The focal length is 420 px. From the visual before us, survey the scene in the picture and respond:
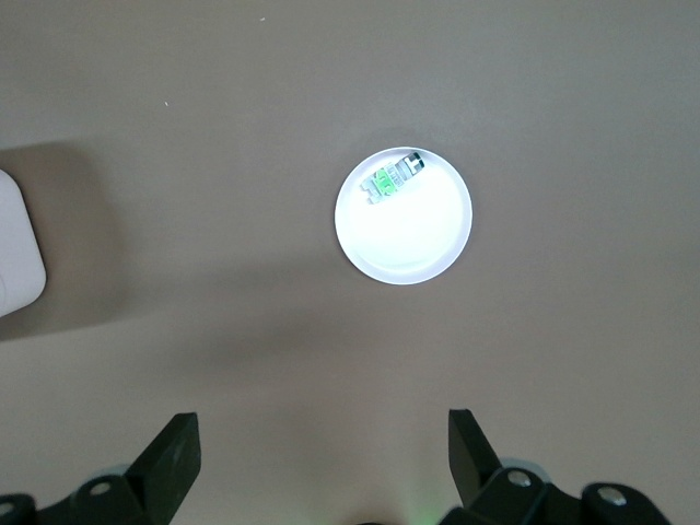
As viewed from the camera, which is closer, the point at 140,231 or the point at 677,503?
the point at 140,231

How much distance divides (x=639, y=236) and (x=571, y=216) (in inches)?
4.14

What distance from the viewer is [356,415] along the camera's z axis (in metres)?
0.644

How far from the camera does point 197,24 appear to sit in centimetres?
54.5

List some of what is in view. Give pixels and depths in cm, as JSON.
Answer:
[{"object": "box", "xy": [16, 246], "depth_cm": 53.8}, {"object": "green switch", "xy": [392, 178], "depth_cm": 55.7}, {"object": "plate", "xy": [410, 235], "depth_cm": 59.2}]

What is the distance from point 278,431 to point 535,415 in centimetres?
39.6

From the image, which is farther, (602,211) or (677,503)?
(677,503)

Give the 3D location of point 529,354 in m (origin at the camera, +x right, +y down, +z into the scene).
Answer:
(0.265, 0.135, 0.629)

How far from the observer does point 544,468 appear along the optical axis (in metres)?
0.663

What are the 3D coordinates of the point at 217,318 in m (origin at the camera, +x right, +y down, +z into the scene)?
(-0.197, 0.080, 0.616)

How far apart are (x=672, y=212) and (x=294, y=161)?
0.535 meters

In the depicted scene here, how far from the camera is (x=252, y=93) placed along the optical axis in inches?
22.07

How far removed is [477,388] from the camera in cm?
63.8

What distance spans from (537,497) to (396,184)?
48.9cm

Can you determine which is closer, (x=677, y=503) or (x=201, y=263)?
(x=201, y=263)

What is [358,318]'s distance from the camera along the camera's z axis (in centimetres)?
61.7

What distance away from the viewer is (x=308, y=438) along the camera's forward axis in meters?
0.651

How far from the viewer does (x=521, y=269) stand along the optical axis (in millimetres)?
606
